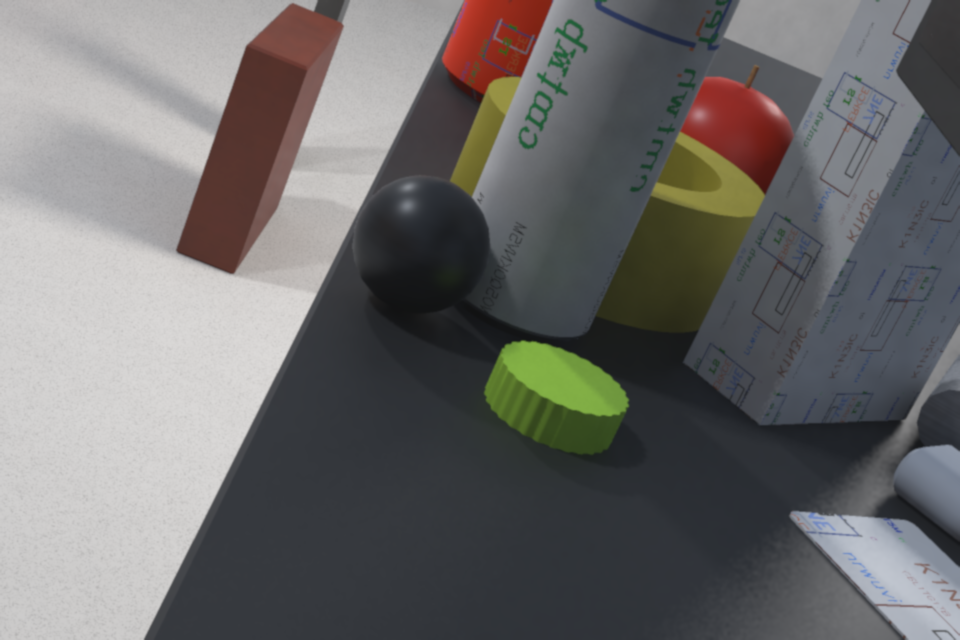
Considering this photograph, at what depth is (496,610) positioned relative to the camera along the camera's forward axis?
0.369 meters

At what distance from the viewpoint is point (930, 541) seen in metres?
0.499

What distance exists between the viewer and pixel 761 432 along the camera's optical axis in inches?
20.77

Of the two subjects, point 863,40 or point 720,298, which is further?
point 720,298

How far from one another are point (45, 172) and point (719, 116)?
5.749 ft

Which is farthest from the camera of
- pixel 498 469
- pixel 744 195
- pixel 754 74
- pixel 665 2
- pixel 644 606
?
pixel 754 74

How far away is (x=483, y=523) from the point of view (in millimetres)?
403

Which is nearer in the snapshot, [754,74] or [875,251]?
[875,251]

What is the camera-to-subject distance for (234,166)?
7.025 ft

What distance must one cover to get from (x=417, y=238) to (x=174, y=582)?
0.170 m

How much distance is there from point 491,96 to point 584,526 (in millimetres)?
212

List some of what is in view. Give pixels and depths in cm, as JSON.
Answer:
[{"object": "cap", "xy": [556, 397], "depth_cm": 45.5}]

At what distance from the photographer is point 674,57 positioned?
482 mm

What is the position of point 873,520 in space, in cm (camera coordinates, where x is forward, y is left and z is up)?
(49.6, -12.2, -6.2)

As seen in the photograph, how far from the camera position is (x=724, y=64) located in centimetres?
109.2

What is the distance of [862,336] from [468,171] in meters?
0.153

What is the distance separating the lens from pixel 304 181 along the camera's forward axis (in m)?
2.639

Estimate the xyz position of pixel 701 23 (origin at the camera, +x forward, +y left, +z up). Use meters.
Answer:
(0.480, -0.066, 0.089)
